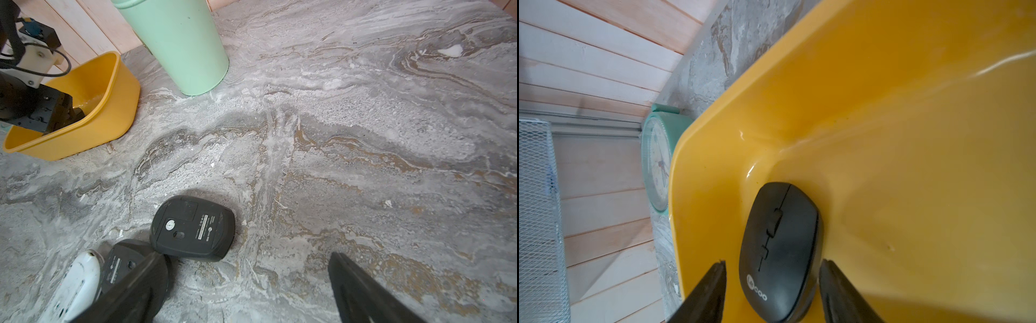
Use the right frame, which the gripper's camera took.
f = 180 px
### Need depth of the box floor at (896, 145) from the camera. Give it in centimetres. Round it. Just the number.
9

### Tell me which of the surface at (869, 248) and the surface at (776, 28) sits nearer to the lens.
surface at (869, 248)

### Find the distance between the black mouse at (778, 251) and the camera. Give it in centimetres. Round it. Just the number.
11

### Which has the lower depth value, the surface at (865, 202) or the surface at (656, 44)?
surface at (865, 202)

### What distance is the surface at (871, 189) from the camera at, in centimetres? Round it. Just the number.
10

